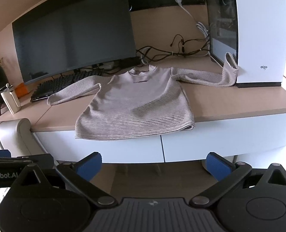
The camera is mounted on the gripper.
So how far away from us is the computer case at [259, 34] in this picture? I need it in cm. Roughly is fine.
34cm, roughly.
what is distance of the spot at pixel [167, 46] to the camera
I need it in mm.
Depth: 803mm.
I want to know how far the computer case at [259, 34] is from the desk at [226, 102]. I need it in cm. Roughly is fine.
About 25cm apart.
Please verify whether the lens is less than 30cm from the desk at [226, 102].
Nope
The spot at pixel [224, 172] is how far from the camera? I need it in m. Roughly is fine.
It's 0.09m away.
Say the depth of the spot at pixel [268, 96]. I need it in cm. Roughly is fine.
Looks like 39cm.
